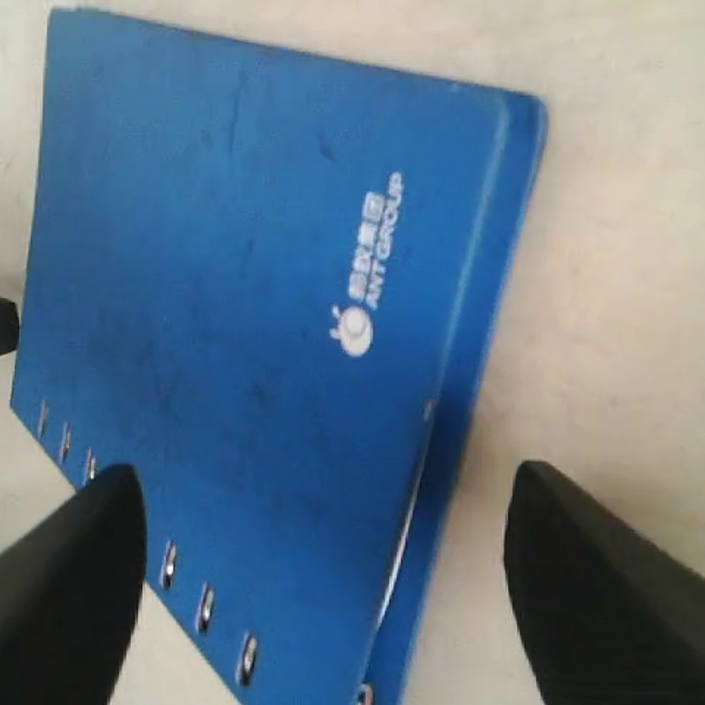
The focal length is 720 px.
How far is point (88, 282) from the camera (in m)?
0.236
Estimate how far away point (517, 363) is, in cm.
13.3
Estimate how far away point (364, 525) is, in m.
0.148
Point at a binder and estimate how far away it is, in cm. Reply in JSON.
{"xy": [275, 231], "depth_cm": 16.4}
